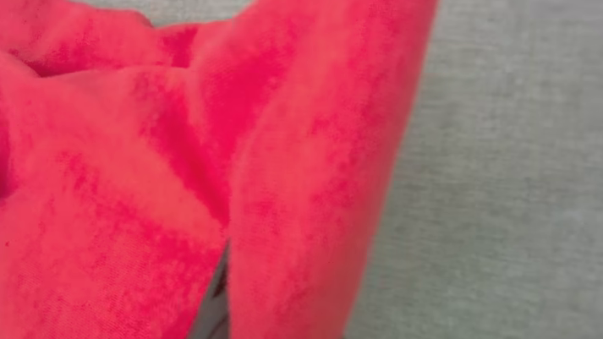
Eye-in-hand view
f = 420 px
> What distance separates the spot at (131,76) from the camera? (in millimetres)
140 mm.
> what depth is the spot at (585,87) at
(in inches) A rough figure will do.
5 in.
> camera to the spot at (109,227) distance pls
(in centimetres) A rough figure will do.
13 cm.
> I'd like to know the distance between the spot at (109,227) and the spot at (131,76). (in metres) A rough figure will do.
0.05 m.
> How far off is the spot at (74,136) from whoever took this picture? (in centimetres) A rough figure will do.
14 cm.
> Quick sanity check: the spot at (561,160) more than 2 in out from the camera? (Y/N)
Y.
